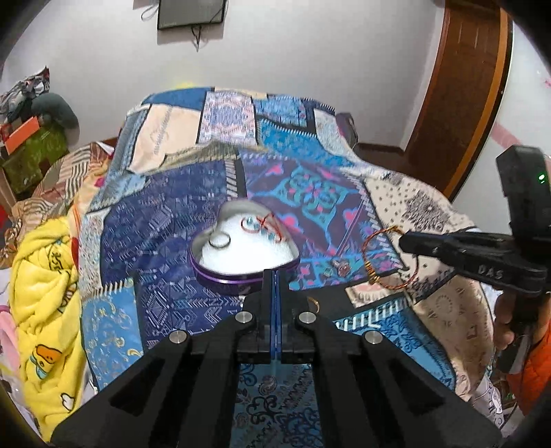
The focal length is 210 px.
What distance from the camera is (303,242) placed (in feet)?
0.802

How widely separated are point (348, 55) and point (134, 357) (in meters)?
1.820

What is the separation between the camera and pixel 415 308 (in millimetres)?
199

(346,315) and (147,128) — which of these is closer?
(346,315)

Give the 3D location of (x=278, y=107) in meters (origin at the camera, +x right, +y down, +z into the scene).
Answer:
(0.006, -0.404, 0.667)

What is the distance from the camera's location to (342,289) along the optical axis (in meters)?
0.211

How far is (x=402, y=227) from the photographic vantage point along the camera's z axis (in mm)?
299

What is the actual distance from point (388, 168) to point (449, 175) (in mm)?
609

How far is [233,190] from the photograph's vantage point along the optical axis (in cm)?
27.1

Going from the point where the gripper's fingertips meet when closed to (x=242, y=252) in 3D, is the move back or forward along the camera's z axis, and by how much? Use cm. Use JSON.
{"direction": "forward", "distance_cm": 6.7}

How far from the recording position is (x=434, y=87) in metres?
1.259

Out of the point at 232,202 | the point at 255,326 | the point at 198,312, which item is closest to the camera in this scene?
the point at 255,326

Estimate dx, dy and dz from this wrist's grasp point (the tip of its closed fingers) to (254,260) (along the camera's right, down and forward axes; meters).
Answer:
(-0.021, 0.000, 0.064)

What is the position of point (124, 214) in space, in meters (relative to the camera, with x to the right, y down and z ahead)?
(-0.204, -0.011, 0.231)

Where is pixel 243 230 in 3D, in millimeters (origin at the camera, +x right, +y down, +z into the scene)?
(-33, 9, 215)

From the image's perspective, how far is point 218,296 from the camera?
179 millimetres

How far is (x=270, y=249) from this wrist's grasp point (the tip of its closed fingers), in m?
0.076

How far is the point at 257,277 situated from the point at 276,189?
14.3cm

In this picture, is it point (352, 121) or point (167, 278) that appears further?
point (352, 121)

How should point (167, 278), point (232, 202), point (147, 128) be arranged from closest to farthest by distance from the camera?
point (167, 278) → point (232, 202) → point (147, 128)

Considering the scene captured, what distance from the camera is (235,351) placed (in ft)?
0.209

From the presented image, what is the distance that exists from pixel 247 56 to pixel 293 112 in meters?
0.796

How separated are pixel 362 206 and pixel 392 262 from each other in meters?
0.098

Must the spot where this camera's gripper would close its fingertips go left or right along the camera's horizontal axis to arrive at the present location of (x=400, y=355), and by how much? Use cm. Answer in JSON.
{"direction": "right", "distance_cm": 4.2}

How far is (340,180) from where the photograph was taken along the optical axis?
1.082ft

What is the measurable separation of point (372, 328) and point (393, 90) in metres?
2.032

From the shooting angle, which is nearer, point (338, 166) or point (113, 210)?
point (113, 210)
